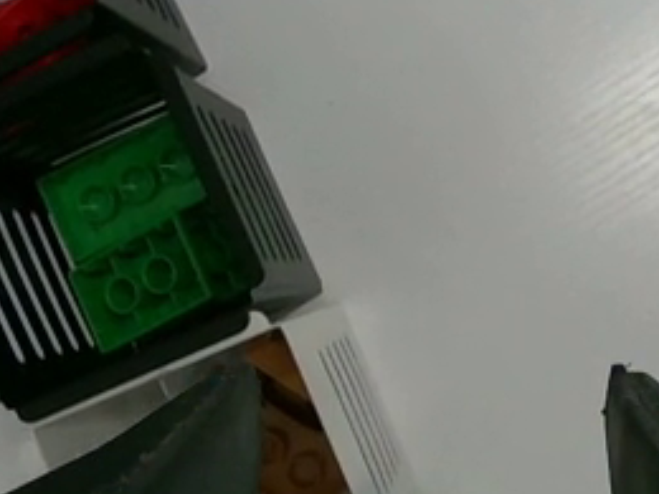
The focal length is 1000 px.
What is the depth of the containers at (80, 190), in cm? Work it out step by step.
Actual size ≈ 8.4 cm
Endpoints: (31, 80), (159, 364)
Size in pixels = sqrt((159 - 31)^2 + (364 - 80)^2) = 312 px
Distance = focal length * actual size / size in pixels = 1000 * 8.4 / 312 = 26.9 cm
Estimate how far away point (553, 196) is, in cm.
36.6
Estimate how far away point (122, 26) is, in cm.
28.3
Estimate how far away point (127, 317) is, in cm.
33.9
